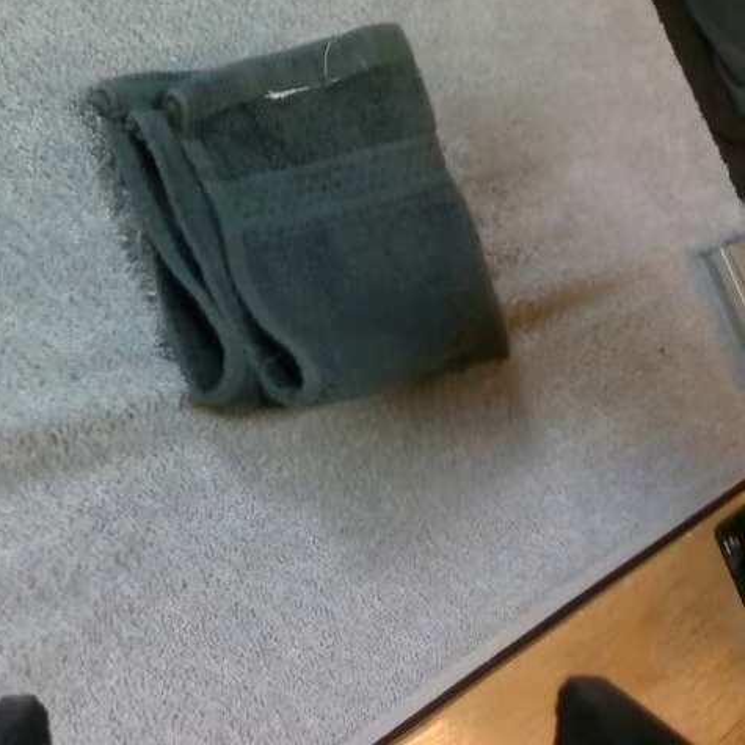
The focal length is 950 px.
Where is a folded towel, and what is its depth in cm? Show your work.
Position in the image: (323, 229)
Edge pixels: (248, 59), (359, 394)
Apparent size = √((359 - 248)² + (394 - 59)²) = 353 px
Actual size ≈ 14.5 cm
Depth = focal length × actual size / apparent size = 950 × 14.5 / 353 = 39.0 cm
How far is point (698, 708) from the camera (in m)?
0.452
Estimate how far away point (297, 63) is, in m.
0.407
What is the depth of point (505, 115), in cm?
49.0
